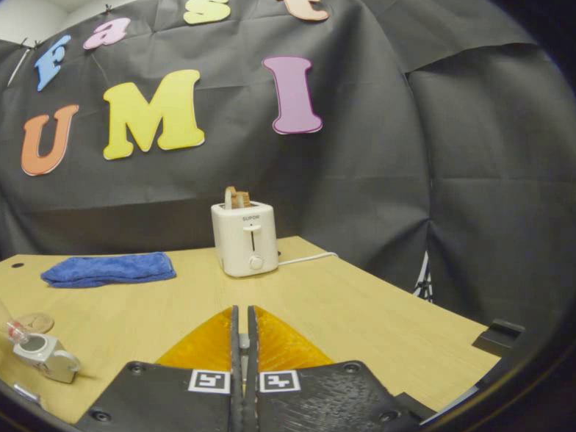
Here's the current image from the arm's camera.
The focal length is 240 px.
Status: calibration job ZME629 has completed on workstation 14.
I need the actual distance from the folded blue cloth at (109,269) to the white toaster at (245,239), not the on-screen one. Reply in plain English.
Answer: It comes to 36.8 cm.
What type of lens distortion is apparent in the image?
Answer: Wide-angle (fisheye) distortion
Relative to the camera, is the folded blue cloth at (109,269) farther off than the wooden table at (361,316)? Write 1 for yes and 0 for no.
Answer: 1
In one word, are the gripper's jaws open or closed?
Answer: Closed
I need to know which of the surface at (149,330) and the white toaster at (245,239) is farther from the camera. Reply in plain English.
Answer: The white toaster at (245,239) is deeper.
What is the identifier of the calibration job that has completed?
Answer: ZME629
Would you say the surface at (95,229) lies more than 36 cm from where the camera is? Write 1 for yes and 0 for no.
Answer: 1
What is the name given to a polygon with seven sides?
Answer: Heptagon
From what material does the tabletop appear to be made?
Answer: Light-coloured wood
